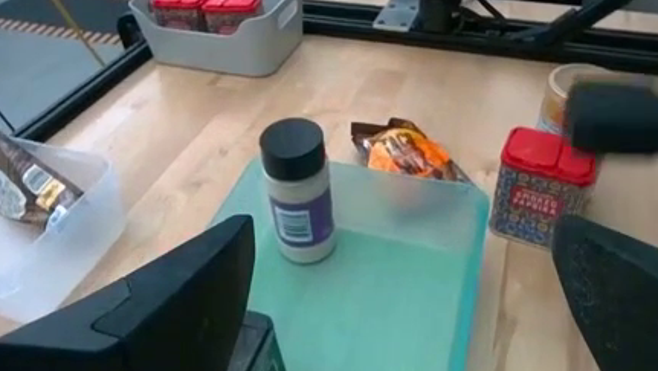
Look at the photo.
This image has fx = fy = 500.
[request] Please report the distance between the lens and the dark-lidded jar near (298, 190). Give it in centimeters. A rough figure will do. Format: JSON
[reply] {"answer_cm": 34}
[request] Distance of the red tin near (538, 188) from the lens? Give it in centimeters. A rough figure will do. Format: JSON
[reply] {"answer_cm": 36}
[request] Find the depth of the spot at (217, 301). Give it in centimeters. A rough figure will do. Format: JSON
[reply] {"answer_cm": 9}
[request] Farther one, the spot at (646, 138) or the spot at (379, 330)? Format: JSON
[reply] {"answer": "spot at (379, 330)"}
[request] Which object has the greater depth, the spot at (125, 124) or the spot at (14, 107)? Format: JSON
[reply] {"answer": "spot at (14, 107)"}
